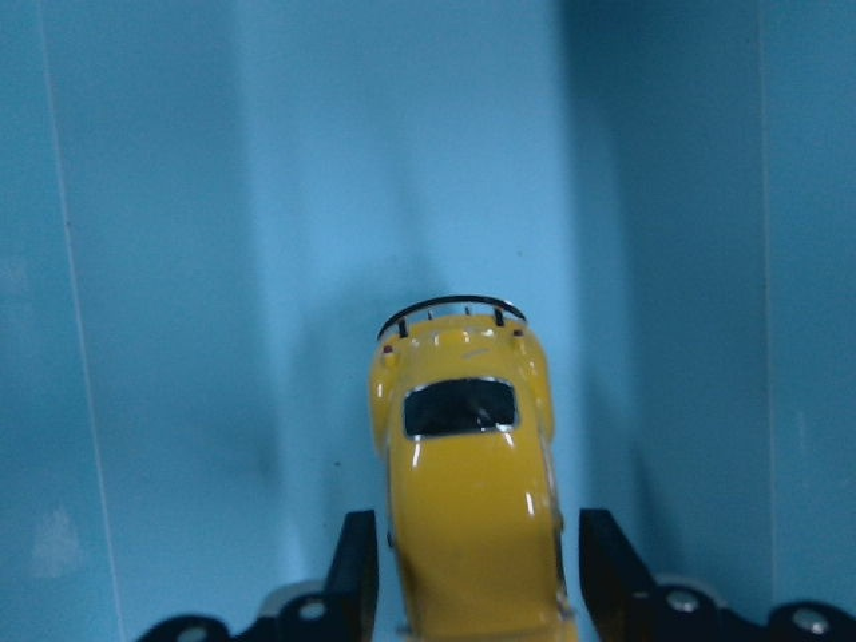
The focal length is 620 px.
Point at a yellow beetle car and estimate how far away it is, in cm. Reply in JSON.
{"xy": [462, 407], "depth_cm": 13.9}
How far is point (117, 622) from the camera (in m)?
0.210
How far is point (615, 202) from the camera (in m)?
0.194
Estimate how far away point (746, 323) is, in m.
0.197
